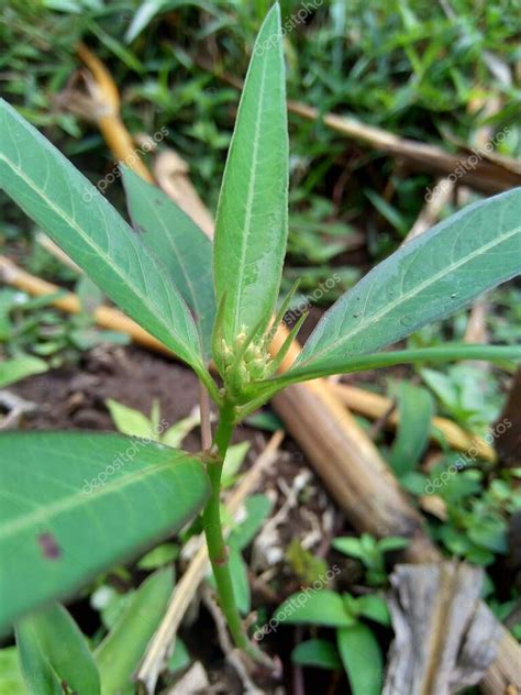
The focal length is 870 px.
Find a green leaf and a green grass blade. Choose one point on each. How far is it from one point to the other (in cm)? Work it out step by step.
Green leaf: pixel (176, 247), depth: about 21.7 cm
Green grass blade: pixel (133, 632), depth: about 22.0 cm
Offset across the image: about 9.8 cm
Depth offset = 22.0 - 21.7 = 0.3 cm
Straight-line distance = sqrt(offset across the image^2 + depth offset^2) = sqrt(9.8^2 + 0.3^2) = 9.8 cm
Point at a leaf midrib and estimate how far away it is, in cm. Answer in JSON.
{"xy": [248, 192], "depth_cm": 19.1}
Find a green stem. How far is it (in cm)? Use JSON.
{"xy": [220, 542], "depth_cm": 19.0}
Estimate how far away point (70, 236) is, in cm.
17.0
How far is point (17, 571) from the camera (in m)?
0.13
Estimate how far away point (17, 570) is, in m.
0.13
